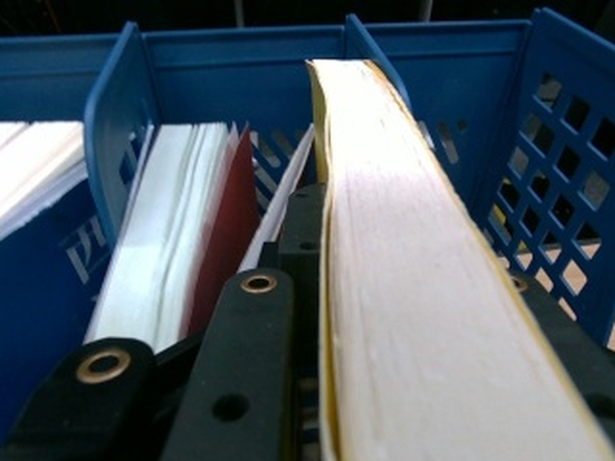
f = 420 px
- How far away does the surface at [141, 227] sit from the point where this was shot?
- About 11.8 cm
- Point to a red cover, then give the depth in centimeters.
- [225, 235], 12.8 cm
